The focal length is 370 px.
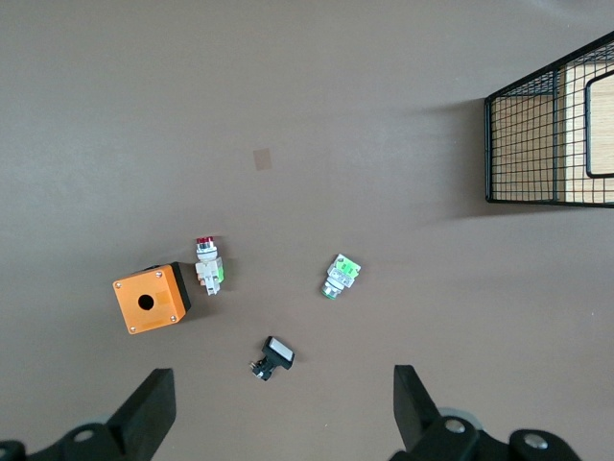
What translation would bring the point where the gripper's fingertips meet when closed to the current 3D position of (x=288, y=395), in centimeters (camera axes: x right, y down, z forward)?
(-2.4, 19.5, 43.0)

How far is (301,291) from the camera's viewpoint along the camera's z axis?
576 millimetres

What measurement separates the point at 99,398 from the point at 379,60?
2.212 ft

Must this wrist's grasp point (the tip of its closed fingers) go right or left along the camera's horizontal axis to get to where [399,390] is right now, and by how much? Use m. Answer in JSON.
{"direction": "right", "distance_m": 0.044}

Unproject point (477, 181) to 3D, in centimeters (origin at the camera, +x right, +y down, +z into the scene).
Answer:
(25.6, -8.1, 56.7)

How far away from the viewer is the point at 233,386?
0.59m

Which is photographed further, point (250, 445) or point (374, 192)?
point (250, 445)

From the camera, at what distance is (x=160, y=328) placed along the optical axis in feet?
1.88

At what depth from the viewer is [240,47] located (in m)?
0.53

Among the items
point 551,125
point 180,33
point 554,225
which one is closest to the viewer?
point 551,125

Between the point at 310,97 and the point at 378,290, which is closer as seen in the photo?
the point at 310,97

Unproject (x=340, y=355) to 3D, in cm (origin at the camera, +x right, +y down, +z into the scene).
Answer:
(4.8, 19.2, 59.0)

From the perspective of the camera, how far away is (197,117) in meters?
0.54

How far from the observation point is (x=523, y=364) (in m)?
0.60

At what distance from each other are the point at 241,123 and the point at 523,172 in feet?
1.33

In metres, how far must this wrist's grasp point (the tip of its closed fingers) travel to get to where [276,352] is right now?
0.41

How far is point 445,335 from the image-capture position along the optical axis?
593mm

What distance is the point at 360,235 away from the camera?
1.867 feet

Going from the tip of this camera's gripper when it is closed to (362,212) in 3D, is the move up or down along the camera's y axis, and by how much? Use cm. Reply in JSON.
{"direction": "up", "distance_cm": 9.5}

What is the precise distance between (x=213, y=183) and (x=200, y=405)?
0.35 m

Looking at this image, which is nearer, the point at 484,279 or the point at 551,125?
the point at 551,125

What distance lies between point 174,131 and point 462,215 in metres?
0.45

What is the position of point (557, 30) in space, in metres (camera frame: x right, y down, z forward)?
(0.367, -0.303, 0.547)

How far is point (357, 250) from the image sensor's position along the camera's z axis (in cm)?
57.2

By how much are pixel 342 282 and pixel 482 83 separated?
0.36m

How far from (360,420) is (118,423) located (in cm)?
56.6

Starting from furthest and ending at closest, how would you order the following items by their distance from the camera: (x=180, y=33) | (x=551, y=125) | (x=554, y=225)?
(x=554, y=225) > (x=180, y=33) > (x=551, y=125)
